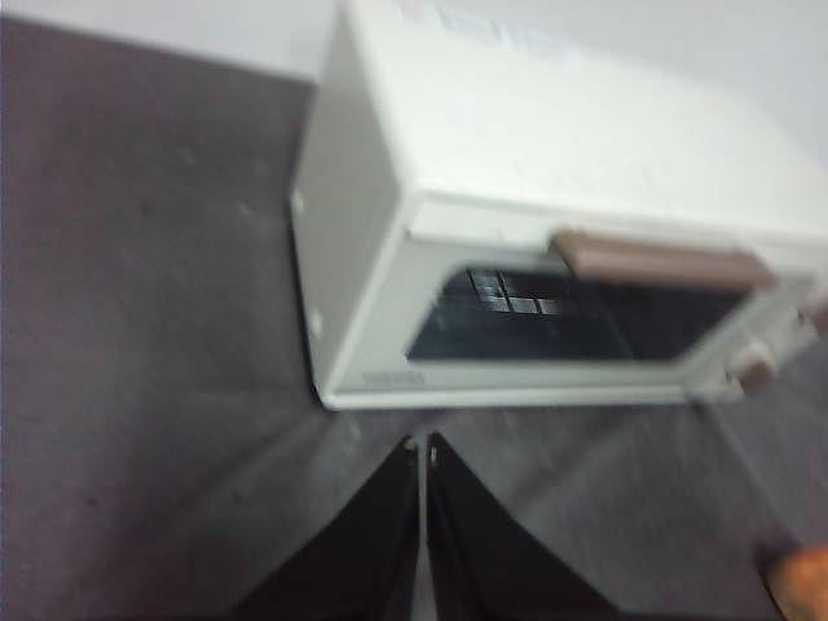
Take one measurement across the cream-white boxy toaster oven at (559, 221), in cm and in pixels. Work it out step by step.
Actual size ~ 26.1 cm
Edge pixels: (559, 44), (559, 403)
Apparent size = 403 - 44 = 359 px
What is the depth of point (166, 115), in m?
0.558
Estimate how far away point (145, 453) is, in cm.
33.8
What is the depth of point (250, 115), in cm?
60.6
